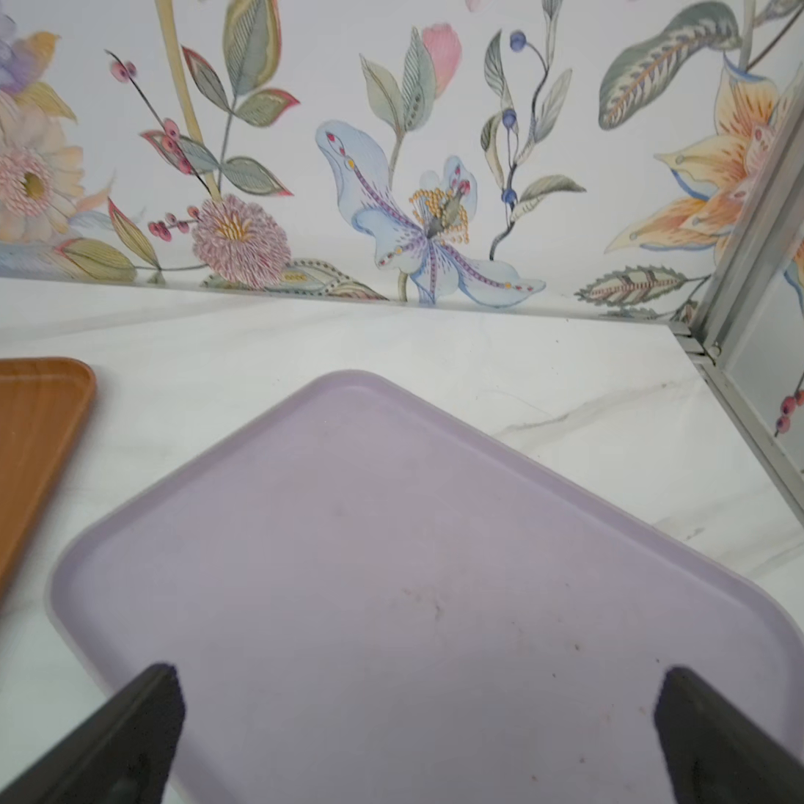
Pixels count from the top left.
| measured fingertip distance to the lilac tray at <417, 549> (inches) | 6.6 |
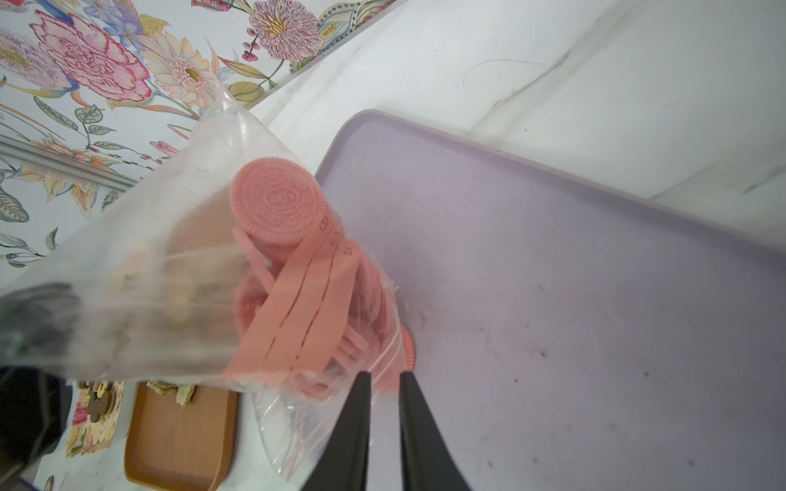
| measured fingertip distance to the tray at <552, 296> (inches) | 3.8 |
